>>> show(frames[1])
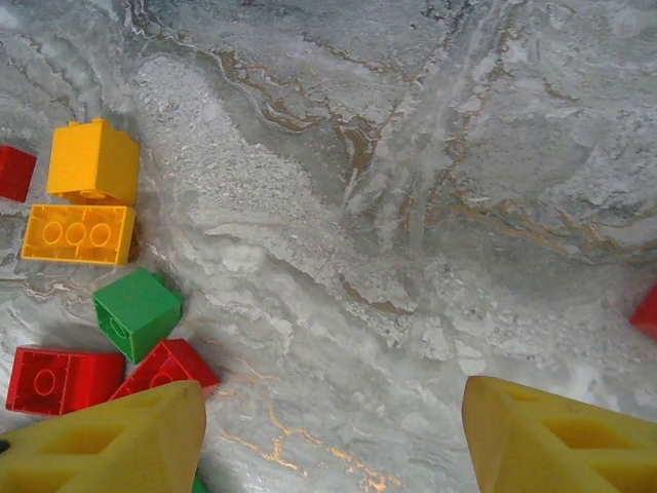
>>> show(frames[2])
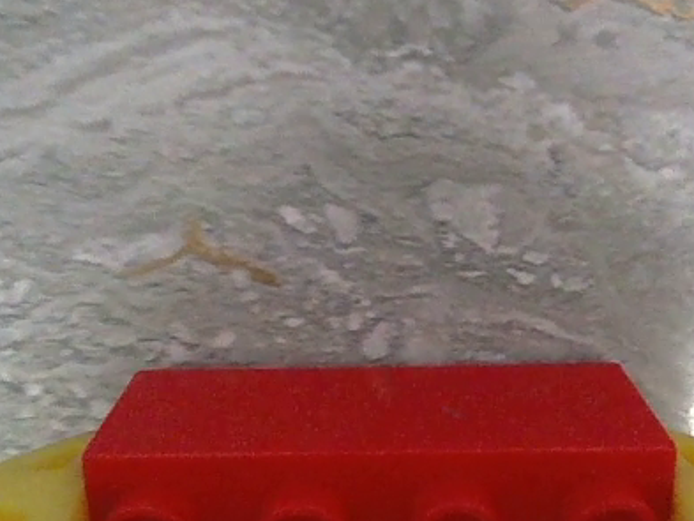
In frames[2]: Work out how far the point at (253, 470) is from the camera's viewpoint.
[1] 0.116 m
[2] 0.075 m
2
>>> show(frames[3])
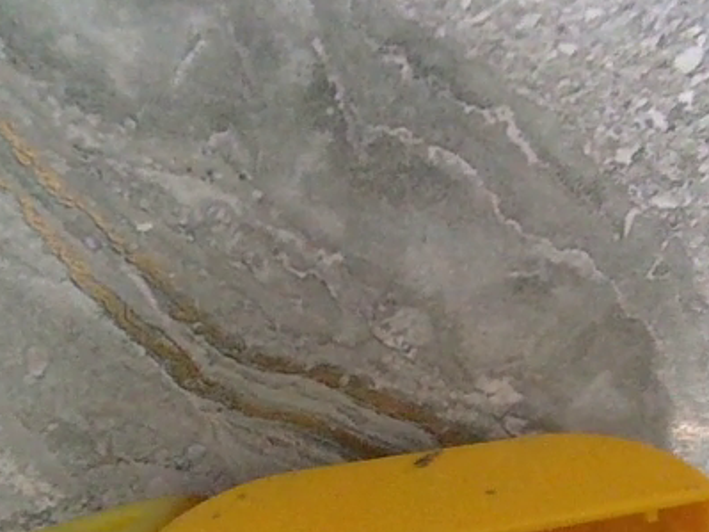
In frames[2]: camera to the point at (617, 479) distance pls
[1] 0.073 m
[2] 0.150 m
1
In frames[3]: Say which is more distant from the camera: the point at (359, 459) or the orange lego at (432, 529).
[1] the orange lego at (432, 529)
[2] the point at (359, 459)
2
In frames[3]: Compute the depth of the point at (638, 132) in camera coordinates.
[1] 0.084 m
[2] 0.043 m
1
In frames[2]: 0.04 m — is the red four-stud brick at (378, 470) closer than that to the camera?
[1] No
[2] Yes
1
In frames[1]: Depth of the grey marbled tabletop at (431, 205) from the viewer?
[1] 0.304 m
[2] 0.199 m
2
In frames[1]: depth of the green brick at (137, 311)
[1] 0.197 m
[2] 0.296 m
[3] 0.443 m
1
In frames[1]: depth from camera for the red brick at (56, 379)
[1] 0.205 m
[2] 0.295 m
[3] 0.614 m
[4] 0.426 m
1
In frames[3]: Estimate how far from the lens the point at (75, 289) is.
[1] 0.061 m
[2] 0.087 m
2
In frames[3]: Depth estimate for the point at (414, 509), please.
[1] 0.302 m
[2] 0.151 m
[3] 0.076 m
3
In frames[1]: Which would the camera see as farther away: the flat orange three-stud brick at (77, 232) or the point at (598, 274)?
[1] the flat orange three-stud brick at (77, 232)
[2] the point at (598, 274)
1
